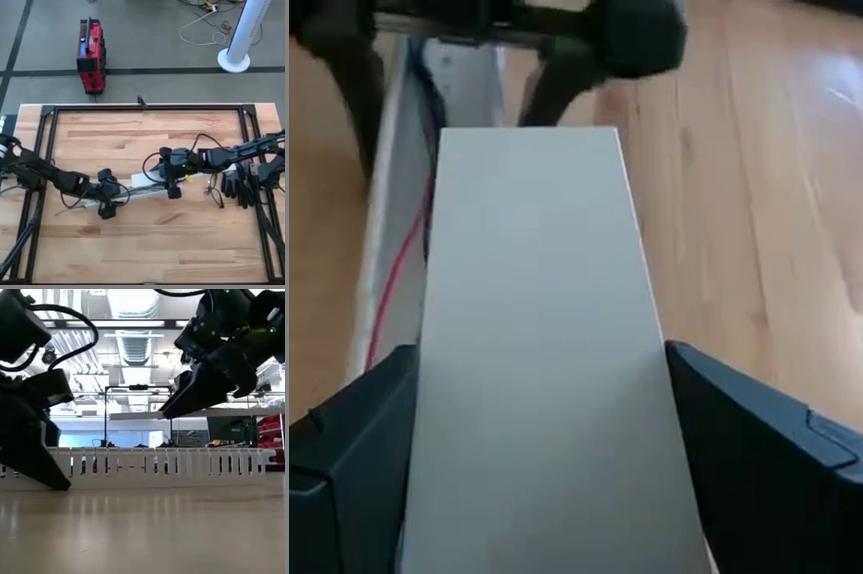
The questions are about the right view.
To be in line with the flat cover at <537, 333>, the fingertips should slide six millimetres left.
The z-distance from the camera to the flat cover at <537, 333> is one hundred two millimetres.
